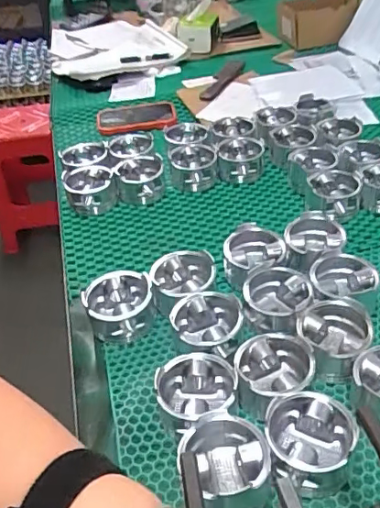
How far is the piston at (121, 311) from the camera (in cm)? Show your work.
Edge pixels: (81, 303), (154, 303)
Real size ≈ 8.7 cm
Apparent size = 154 − 81 = 73 px
Focal length ≈ 520 px
Depth = focal length × real size ÷ apparent size = 520 × 8.7 ÷ 73 = 62.0 cm
